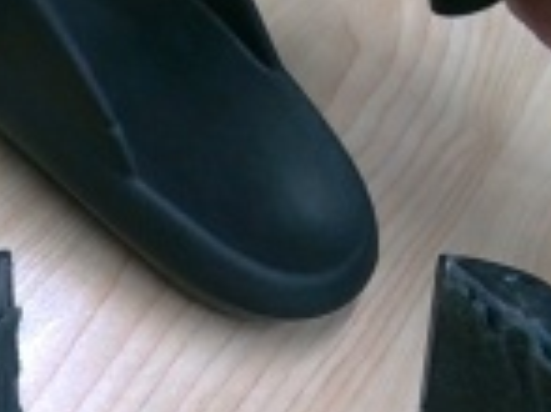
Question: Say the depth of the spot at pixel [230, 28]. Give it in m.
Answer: The spot at pixel [230, 28] sits about 0.273 m away.

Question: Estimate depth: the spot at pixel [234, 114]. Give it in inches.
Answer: Around 10.0 in.

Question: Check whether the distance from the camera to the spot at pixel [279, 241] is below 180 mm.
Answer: No

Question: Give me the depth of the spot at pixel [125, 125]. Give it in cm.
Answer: The camera is 22.8 cm from the spot at pixel [125, 125].

